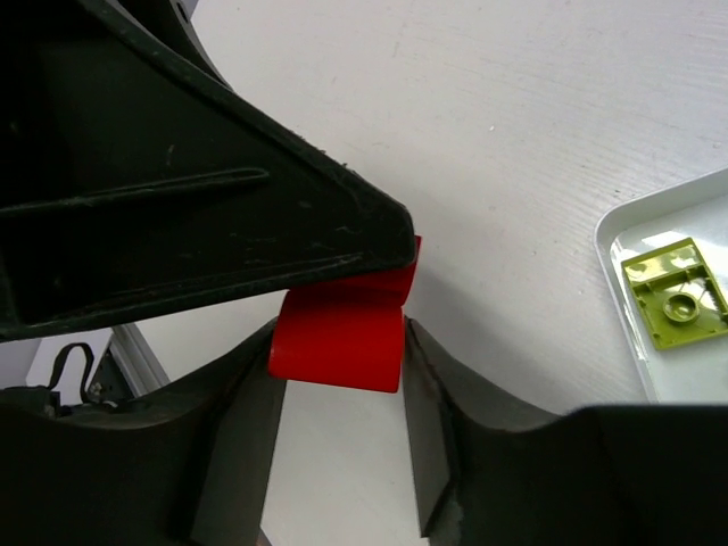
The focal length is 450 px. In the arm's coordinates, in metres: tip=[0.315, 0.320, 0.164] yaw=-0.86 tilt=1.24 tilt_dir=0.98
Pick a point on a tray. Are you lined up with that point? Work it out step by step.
Tray: pixel (688, 374)
Where the gripper would land if it went straight down: (345, 329)
Gap right in the picture ≈ 0.089 m
Gap up in the picture ≈ -0.011 m
Picture right, in the arm's axes = (cos(yaw), sin(yaw)) = (cos(-0.86), sin(-0.86)) = (0.652, -0.758)
Picture up, in the arm's axes = (-sin(yaw), cos(yaw)) = (0.758, 0.652)
Move = gap right * picture right + gap up * picture up = 0.089 * (0.652, -0.758) + (-0.011) * (0.758, 0.652) = (0.050, -0.075) m
Goal = tip + move = (0.315, 0.320) + (0.050, -0.075) = (0.365, 0.245) m
Distance to move = sqrt(0.050^2 + (-0.075)^2) = 0.090 m
Lined up (within 0.02 m)? 0.090 >= 0.02, so no
